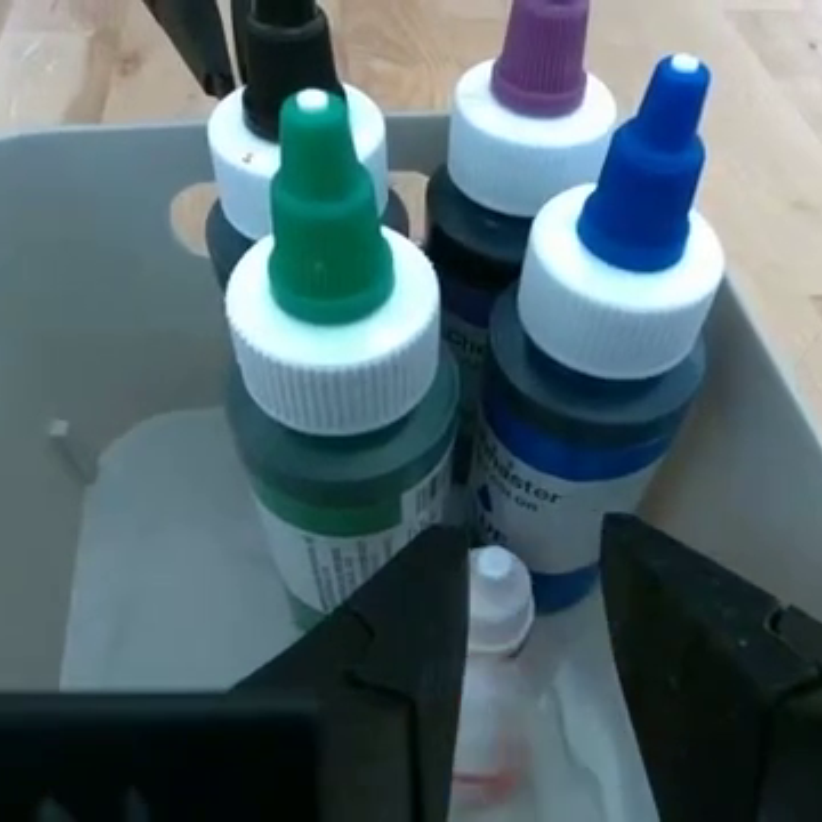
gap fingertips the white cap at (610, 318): 3.4 cm
